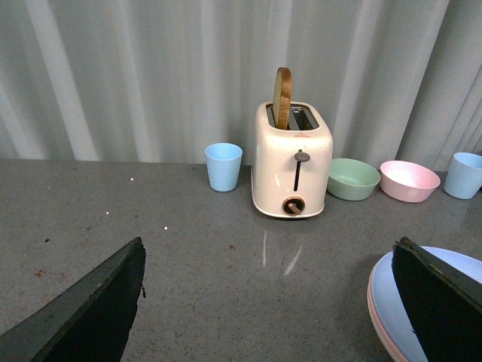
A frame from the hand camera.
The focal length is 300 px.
1. How much do the fingers need to go left or right to get in line with the toaster, in centimeters?
Right 7.3 centimeters
2. The toaster: how far in front of the fingers, along the direction the hand points, in centimeters?
About 36.2 centimeters
